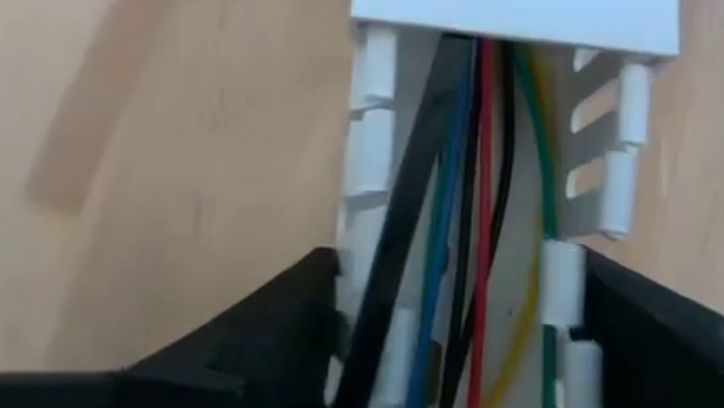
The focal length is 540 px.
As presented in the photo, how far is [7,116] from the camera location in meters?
0.151

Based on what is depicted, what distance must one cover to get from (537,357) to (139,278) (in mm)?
106

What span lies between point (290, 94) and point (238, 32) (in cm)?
2.4

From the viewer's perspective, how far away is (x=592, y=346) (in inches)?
3.12

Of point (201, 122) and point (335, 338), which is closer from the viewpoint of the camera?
point (335, 338)

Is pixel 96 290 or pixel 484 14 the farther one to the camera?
pixel 96 290

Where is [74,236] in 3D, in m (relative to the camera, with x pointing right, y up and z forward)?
(-0.077, -0.009, 0.148)

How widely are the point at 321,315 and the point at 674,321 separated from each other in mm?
50

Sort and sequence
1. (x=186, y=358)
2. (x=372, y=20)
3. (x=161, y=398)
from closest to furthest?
(x=161, y=398)
(x=186, y=358)
(x=372, y=20)

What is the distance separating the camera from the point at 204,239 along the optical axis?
0.493 feet

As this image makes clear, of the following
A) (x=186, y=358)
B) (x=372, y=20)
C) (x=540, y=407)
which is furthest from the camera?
(x=540, y=407)

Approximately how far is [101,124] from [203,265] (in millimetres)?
49

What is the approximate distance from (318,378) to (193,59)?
10.7 cm

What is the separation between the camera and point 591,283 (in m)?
0.083

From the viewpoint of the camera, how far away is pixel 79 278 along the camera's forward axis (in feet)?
0.480

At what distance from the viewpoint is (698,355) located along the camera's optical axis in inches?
2.42

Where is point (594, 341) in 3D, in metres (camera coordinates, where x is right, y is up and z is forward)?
(0.033, -0.019, 0.075)

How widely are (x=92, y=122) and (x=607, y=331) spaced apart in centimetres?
14.0

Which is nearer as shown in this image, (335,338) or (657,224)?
(335,338)

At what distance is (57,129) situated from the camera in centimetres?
15.1

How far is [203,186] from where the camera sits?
15.2cm

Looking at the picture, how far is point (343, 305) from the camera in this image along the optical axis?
0.093 metres

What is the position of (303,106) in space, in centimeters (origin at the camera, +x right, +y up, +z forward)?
(-1.7, 2.9, 15.7)
